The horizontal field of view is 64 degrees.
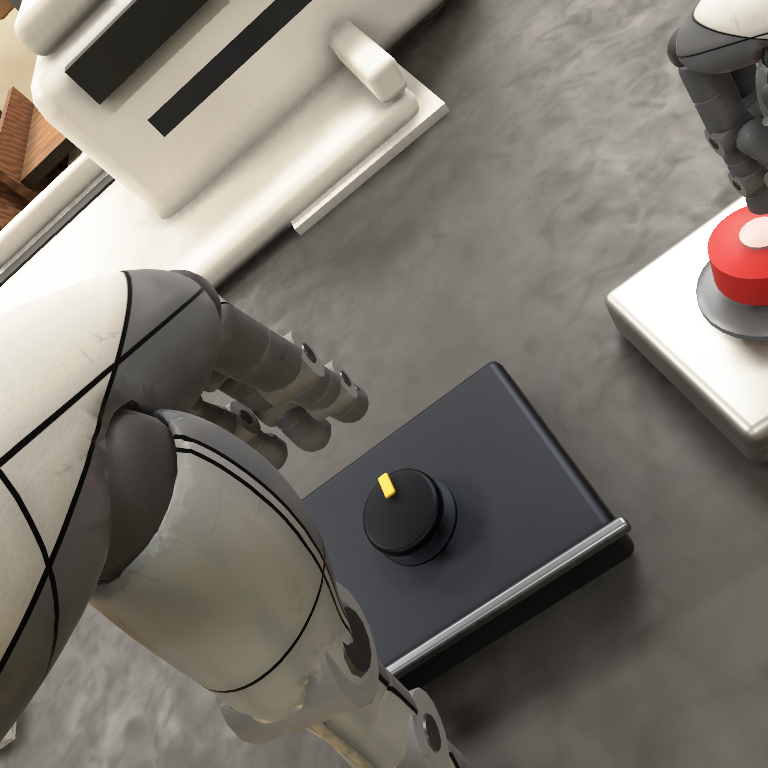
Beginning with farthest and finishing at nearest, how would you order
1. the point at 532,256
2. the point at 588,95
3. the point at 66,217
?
the point at 66,217 → the point at 588,95 → the point at 532,256

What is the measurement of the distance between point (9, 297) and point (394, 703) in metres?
1.267

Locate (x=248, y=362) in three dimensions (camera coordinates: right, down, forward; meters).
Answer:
(-0.035, -0.005, 0.156)

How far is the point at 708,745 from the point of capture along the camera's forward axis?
1.056 ft

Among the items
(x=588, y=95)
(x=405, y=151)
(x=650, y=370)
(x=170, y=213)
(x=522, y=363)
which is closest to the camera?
(x=650, y=370)

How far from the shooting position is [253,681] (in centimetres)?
9.4

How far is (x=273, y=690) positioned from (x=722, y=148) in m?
0.317

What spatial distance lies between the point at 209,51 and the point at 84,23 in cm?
15.5

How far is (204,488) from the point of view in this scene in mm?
84

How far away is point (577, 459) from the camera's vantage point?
438 mm

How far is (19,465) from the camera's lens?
0.064 m

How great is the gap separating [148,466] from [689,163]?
0.555m

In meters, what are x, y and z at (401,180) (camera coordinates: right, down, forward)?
(0.021, -0.243, 0.726)

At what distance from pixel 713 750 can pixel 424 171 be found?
60.2cm

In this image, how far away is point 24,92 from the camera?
543.0cm

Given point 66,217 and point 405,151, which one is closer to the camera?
point 405,151

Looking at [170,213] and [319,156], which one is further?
[170,213]

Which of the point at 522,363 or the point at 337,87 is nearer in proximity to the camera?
the point at 522,363

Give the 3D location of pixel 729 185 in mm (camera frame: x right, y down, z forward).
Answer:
(273, -157, 481)

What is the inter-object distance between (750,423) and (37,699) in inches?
27.42

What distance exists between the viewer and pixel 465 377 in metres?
0.529

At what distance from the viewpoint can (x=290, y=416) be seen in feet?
0.714

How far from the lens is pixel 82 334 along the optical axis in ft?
0.287
